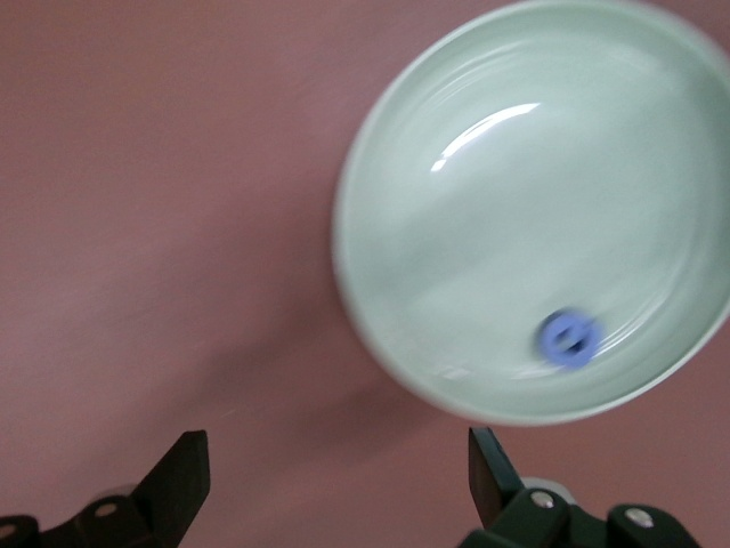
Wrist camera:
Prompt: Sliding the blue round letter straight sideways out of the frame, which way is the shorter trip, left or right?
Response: right

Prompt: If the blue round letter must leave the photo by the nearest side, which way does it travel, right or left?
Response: right

